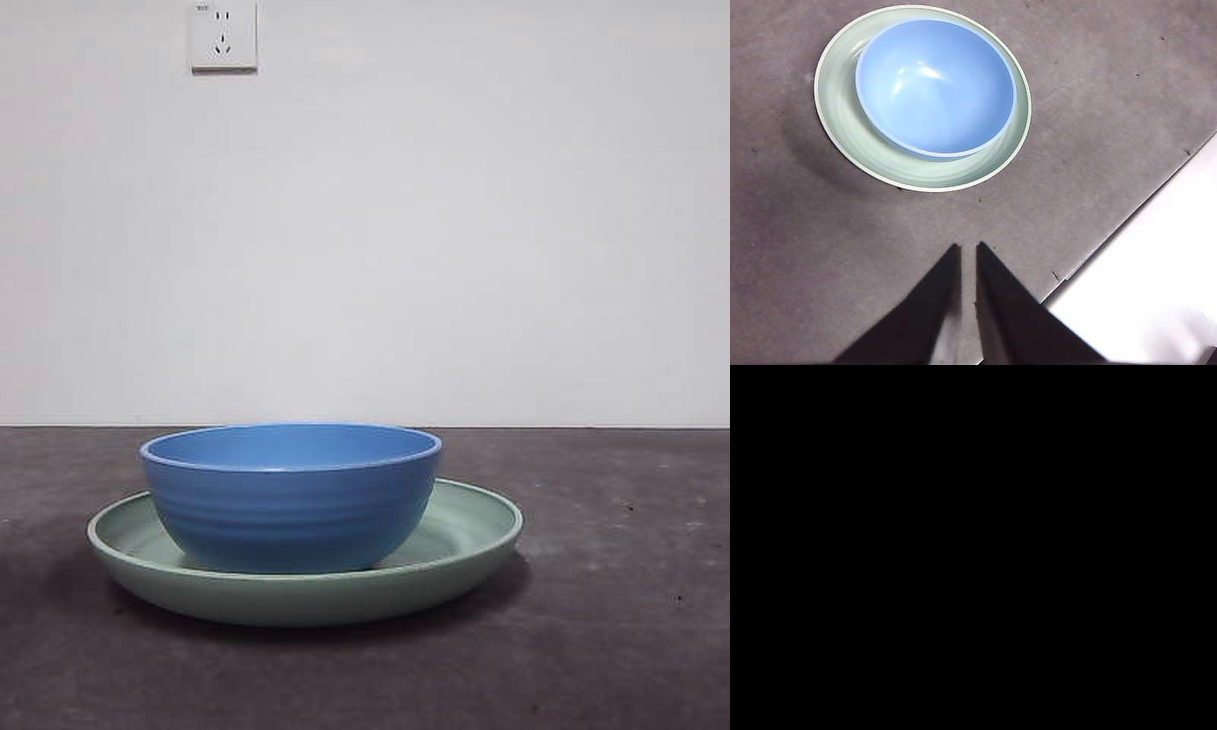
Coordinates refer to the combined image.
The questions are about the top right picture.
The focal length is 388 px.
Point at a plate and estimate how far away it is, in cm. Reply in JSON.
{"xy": [851, 131], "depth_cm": 34.8}
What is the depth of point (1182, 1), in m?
0.541
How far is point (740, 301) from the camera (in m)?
0.283
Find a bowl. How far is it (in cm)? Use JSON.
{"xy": [935, 85], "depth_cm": 38.8}
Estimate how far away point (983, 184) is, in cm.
36.5
